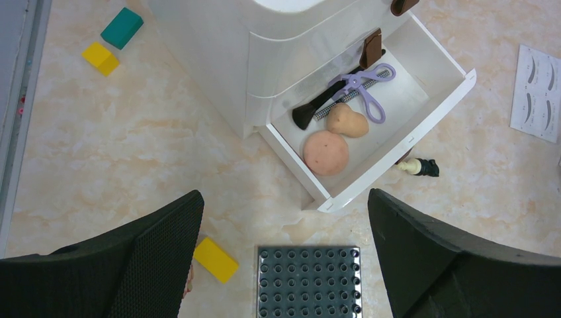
1. Should I advise someone starting from the green brick at (127, 22) to search to the left in the image for the purple eyelash curler at (353, 79)?
no
2. Which side of the purple eyelash curler at (353, 79) do I put my fingers on to slide it closer to the gripper, left or right, in the camera view?
right
